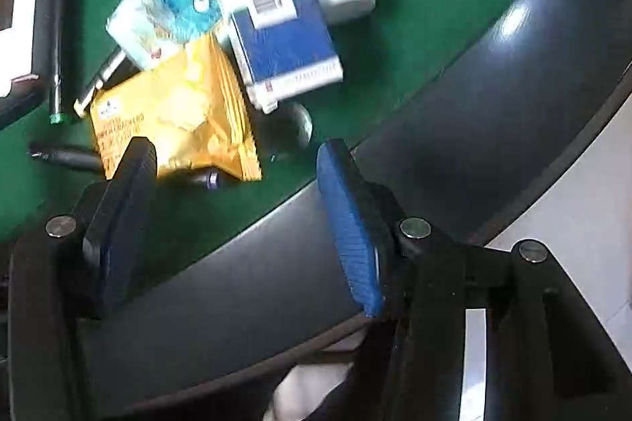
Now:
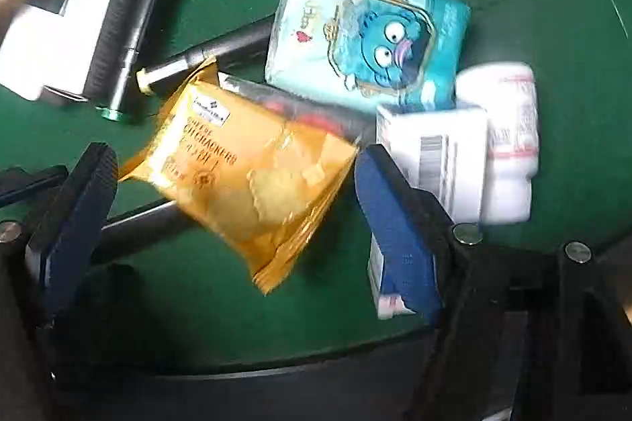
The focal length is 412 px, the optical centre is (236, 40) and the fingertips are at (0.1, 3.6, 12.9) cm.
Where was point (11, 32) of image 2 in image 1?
out of view
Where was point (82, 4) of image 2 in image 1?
[21, 13]
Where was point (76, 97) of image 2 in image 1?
[31, 74]
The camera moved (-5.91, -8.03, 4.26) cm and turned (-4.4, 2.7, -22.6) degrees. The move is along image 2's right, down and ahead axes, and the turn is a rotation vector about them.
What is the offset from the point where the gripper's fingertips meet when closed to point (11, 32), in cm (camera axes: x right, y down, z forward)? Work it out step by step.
In image 1: out of view, so can't triangulate
Depth by eye ≈ 22.7 cm
Right of the camera ≈ -13.9 cm
Down from the camera ≈ -0.5 cm
Offset = (right, down, depth) − fingertips = (-13.9, -0.5, 22.7) − (0.1, 3.6, 12.9) = (-14.0, -4.1, 9.8) cm
Between the fingers? no
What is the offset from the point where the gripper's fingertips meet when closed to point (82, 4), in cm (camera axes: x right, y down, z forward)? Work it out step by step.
In image 1: (21, 13)
Lens distortion: too large to triangulate
Depth by eye ≈ 21.4 cm
Right of the camera ≈ -8.5 cm
Down from the camera ≈ -2.0 cm
Offset = (right, down, depth) − fingertips = (-8.5, -2.0, 21.4) − (0.1, 3.6, 12.9) = (-8.6, -5.6, 8.5) cm
Between the fingers? no
